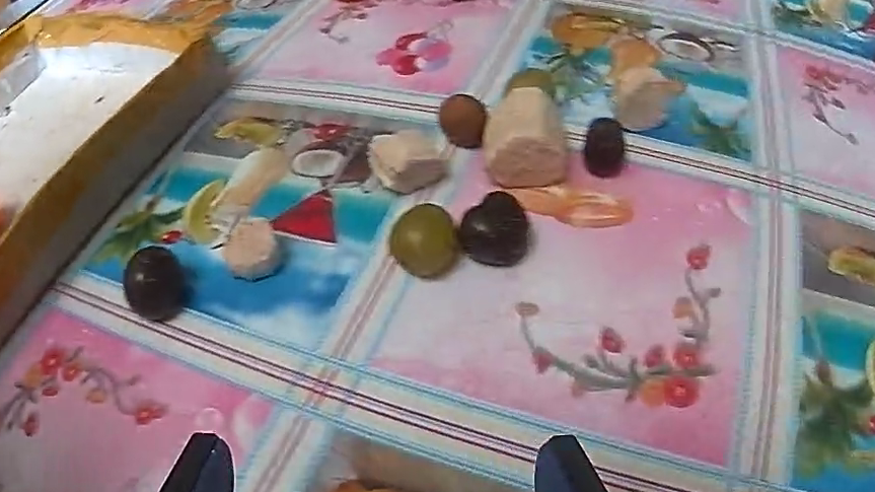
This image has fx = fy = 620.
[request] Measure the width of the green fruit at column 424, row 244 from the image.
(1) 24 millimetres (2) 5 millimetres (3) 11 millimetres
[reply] 1
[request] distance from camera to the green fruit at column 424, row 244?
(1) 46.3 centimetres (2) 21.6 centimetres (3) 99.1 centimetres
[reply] 2
